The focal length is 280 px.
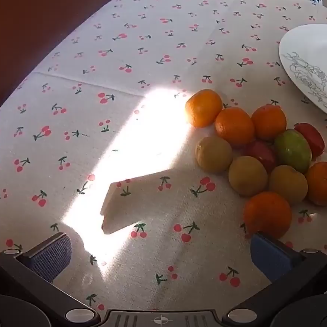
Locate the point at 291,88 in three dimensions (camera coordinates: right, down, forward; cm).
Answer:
(12.6, -7.4, 24.8)

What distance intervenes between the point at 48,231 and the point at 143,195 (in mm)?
76

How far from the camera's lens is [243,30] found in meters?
0.311

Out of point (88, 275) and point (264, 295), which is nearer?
point (264, 295)

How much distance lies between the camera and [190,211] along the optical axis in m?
0.192

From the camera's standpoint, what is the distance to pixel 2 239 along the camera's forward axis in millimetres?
187

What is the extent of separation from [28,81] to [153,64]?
14.4cm

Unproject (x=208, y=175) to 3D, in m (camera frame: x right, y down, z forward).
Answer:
(0.033, 0.009, 0.205)

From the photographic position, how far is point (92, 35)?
0.321m

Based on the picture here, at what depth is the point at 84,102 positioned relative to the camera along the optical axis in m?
0.256

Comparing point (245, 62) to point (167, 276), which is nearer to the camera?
point (167, 276)

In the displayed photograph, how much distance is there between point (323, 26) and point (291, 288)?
0.356 metres

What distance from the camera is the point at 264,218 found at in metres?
0.161

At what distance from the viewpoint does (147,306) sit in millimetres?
158

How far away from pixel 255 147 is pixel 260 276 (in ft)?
0.304

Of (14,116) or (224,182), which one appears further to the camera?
(14,116)

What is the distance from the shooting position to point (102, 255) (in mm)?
178

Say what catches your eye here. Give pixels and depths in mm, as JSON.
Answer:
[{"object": "cherry-print tablecloth", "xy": [125, 78], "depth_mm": 269}]
